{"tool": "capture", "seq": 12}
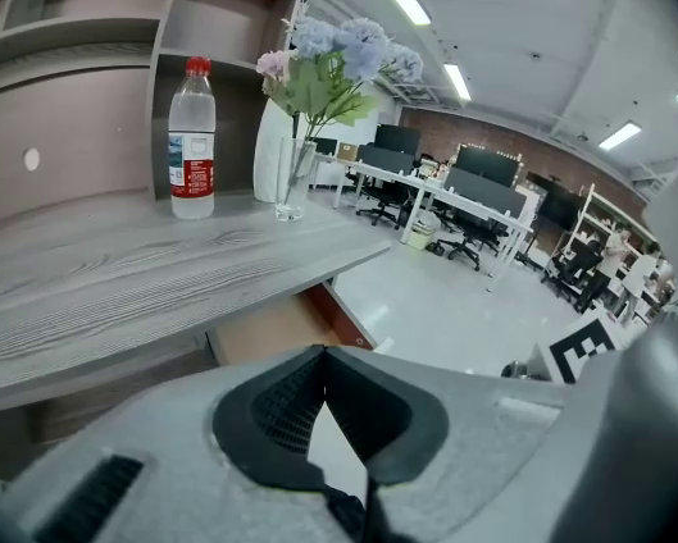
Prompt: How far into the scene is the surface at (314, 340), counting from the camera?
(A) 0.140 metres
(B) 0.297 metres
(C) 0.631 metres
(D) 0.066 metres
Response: B

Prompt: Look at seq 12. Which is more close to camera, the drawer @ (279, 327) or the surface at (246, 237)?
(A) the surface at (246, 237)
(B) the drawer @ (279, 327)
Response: A

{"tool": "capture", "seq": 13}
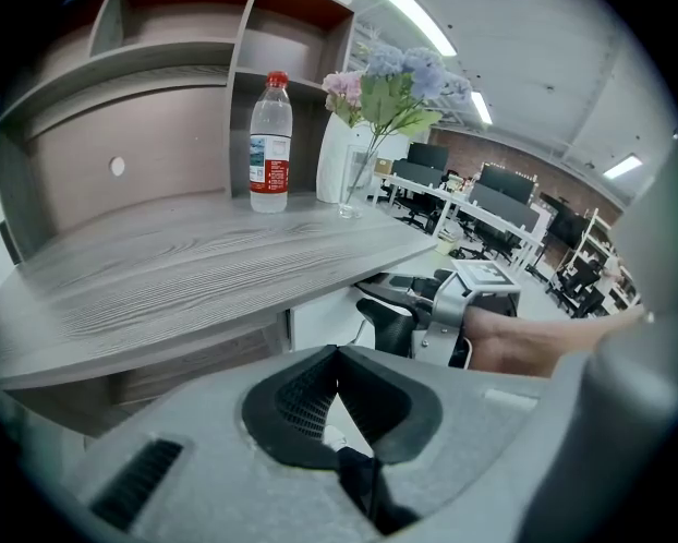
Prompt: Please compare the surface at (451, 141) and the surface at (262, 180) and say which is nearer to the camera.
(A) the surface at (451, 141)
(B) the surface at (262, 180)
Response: B

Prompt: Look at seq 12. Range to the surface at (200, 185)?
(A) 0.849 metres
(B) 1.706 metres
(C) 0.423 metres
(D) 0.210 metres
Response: D

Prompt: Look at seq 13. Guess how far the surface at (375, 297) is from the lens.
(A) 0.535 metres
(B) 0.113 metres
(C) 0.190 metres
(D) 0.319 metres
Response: C

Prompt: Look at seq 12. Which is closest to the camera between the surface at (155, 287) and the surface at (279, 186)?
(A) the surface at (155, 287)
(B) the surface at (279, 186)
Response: A

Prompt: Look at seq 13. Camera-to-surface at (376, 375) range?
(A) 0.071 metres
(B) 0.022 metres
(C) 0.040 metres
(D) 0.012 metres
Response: A

